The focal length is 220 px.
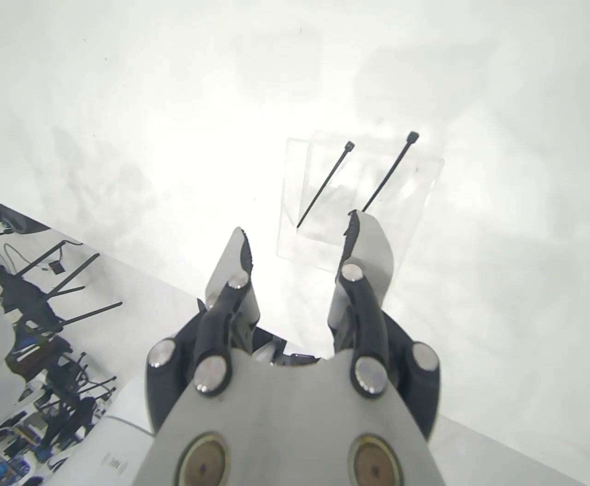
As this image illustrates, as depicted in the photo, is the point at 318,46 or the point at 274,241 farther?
the point at 274,241

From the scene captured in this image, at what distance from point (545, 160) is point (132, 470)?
569 millimetres

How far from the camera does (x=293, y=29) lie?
0.141 metres

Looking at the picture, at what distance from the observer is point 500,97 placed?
0.123m

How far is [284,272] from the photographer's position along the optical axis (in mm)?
231

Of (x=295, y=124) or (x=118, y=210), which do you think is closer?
(x=295, y=124)

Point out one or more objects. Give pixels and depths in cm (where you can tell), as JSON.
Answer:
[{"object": "clear holder", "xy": [417, 198]}, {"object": "table", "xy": [138, 115], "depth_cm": 21.2}]

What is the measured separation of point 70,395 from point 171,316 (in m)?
2.724

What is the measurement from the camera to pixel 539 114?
120 millimetres

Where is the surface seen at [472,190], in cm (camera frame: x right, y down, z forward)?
(12.1, -3.1, 14.6)

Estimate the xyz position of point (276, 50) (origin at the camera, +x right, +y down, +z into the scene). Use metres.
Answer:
(-0.016, -0.134, 0.149)

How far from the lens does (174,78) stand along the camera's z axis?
18.3 centimetres

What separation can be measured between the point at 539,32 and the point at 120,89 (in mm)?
326

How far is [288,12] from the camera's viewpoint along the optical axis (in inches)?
5.44

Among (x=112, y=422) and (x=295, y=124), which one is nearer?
(x=295, y=124)

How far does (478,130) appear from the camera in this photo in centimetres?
13.2

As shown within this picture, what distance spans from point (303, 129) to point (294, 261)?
0.125 m

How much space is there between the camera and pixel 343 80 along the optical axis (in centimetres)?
14.4
